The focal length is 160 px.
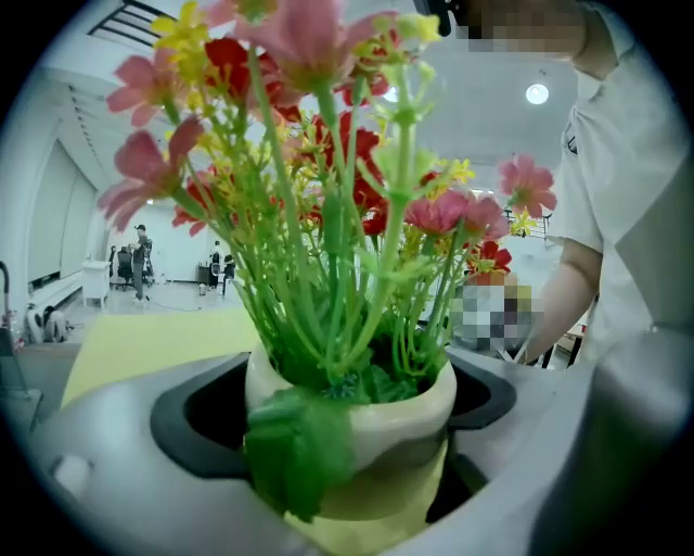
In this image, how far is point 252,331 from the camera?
1.755 ft

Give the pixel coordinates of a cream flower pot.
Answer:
(363, 407)
